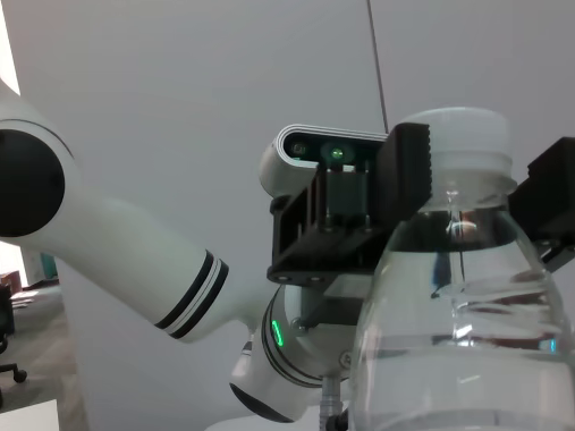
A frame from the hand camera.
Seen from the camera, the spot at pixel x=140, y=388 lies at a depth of 81.7 cm.
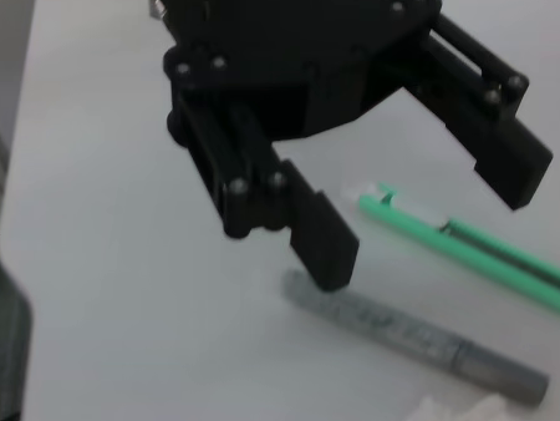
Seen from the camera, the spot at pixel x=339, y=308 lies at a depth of 31.1 cm.
